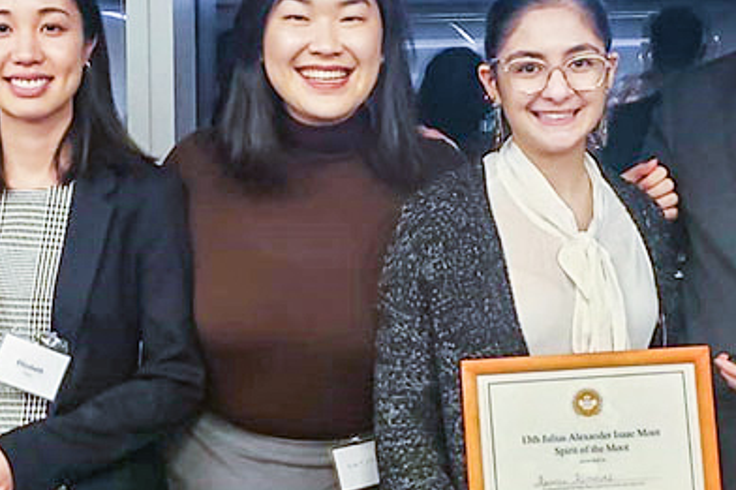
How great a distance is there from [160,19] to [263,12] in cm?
92

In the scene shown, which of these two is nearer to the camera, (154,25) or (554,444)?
(554,444)

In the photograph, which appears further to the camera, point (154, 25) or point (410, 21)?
point (154, 25)

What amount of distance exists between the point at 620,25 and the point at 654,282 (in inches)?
22.9

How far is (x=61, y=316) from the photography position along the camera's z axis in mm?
1848

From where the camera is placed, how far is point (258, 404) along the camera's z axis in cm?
199

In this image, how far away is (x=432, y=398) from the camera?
186cm

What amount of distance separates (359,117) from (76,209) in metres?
0.52

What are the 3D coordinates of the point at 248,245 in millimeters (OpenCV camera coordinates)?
(-196, 0, 2005)

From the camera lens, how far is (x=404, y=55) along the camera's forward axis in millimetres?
2127

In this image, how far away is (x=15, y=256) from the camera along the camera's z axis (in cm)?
187

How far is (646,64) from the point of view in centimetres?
278

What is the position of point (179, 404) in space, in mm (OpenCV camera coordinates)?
(-297, 251, 1917)

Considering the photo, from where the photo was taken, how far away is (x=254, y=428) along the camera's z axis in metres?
2.00

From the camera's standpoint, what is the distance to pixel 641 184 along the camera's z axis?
203 centimetres

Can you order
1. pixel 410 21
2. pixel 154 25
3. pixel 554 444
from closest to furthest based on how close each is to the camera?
pixel 554 444 → pixel 410 21 → pixel 154 25

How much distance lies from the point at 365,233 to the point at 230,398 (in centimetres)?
35

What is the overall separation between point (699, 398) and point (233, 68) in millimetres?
946

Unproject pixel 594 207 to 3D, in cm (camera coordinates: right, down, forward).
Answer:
(36, -6, 194)

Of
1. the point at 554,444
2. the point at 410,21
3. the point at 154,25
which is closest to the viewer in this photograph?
the point at 554,444

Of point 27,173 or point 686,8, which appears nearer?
point 27,173

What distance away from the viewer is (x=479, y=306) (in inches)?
72.4

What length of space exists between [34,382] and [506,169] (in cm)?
79
